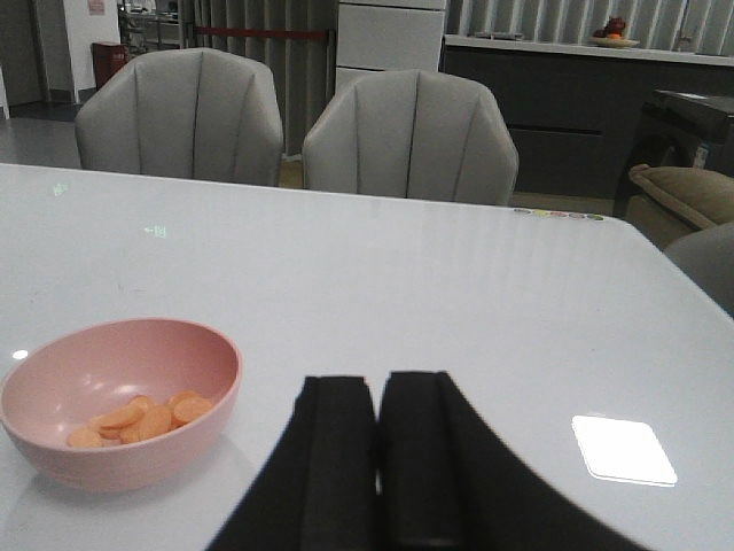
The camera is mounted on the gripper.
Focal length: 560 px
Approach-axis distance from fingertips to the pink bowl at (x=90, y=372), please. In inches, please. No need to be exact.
9 in
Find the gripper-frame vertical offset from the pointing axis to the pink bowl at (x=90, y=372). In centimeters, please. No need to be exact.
13 cm down
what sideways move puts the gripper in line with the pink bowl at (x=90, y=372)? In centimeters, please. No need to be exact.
19 cm left
